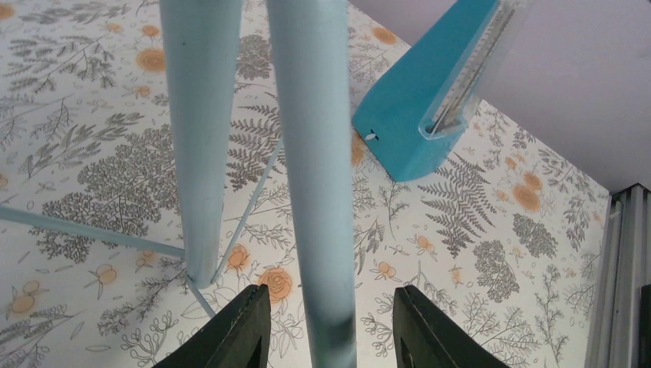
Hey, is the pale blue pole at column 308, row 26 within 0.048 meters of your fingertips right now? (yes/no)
no
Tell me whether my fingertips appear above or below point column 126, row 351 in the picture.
above
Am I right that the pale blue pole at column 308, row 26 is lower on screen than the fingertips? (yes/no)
no
